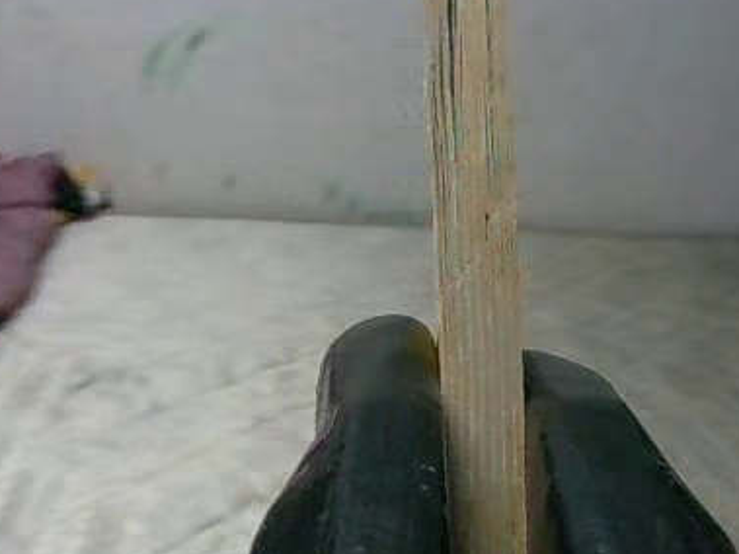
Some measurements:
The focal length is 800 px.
Q1. Are the camera and point (451, 418) separated by more than 2 in?
A1. yes

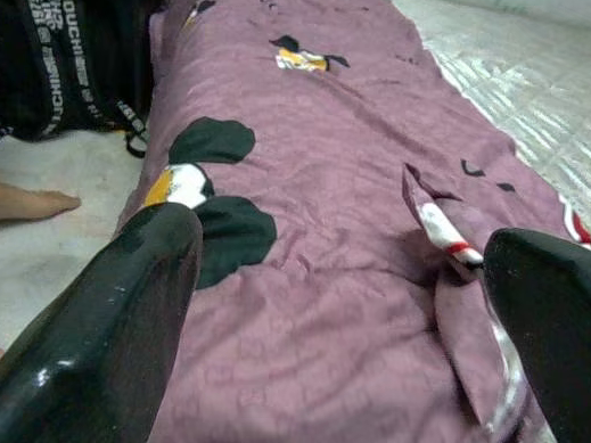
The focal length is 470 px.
Q2. Are the camera and point (302, 435) separated by more than 20 in?
A2. no

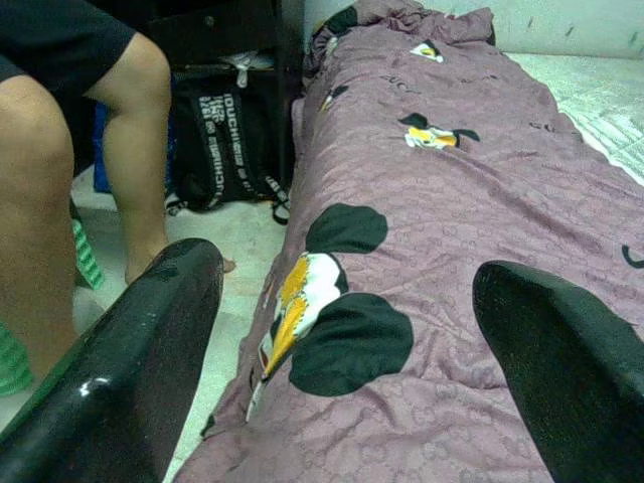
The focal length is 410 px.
Q3. Are the camera and point (278, 310) separated by more than 30 in?
A3. no

